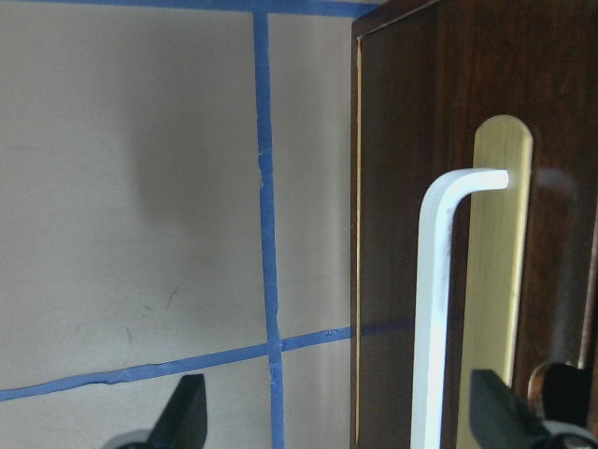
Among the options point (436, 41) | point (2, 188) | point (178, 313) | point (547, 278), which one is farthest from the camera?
point (178, 313)

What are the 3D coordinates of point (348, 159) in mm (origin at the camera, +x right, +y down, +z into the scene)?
(34, -49, 320)

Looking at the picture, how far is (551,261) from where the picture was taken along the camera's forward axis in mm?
155

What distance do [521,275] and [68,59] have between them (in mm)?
265

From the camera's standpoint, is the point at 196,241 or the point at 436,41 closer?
the point at 436,41

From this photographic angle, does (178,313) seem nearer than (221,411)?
Yes

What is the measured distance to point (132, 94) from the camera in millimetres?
268

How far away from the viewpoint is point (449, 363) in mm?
210

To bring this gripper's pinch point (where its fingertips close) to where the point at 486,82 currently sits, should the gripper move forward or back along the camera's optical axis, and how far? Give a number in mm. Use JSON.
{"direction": "forward", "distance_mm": 19}

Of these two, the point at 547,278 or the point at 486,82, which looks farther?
the point at 486,82

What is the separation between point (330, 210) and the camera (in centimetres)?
32.4

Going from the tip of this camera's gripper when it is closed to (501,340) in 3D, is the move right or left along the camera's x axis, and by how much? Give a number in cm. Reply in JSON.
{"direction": "right", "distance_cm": 6.9}

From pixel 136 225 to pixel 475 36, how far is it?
0.222 m

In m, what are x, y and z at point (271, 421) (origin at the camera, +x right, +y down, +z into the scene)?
(-0.024, 0.155, 0.344)

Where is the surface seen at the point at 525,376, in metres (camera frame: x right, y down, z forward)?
(0.088, 0.059, 0.169)

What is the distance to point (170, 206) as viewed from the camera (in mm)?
288

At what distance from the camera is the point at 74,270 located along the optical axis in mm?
278

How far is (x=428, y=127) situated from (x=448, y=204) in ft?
0.243

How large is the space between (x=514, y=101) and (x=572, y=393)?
0.108m

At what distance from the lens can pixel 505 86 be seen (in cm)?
17.0

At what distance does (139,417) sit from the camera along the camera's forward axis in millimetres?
309

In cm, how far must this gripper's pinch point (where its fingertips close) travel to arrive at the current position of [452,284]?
7.8

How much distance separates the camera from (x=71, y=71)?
0.838ft

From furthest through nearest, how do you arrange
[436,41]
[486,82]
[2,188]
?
[2,188] → [436,41] → [486,82]

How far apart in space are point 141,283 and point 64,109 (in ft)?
0.388

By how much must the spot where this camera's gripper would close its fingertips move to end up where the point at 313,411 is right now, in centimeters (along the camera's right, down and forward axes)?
(-0.3, 9.3, 19.4)

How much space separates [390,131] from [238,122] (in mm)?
101
